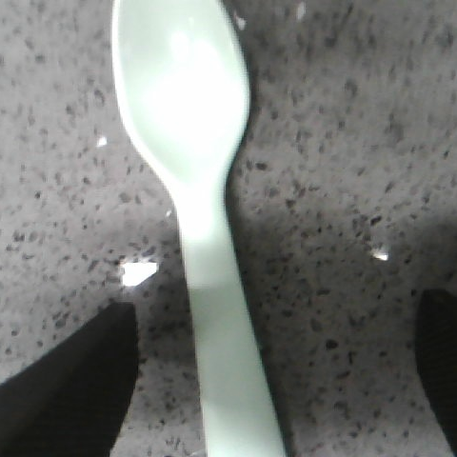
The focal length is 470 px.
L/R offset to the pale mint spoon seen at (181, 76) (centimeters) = 2.3 left
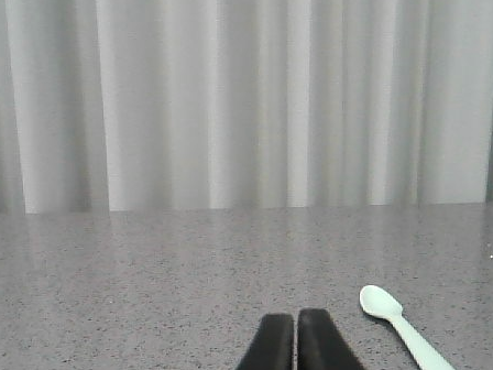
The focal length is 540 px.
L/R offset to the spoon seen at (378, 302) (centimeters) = 7.7 right
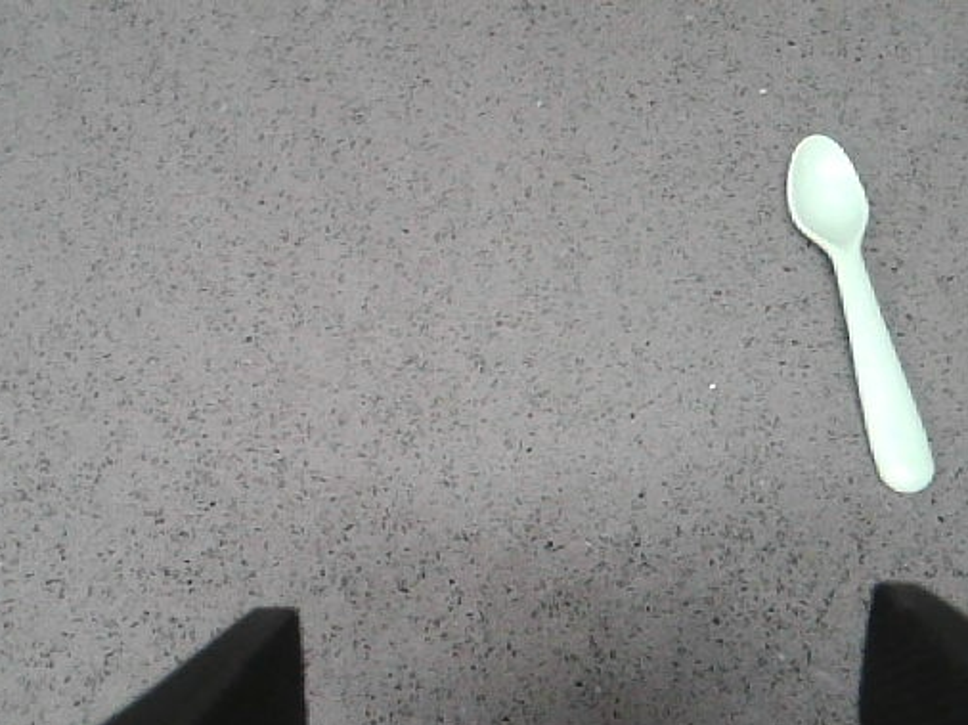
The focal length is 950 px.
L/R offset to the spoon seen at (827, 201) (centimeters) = 10.9 right
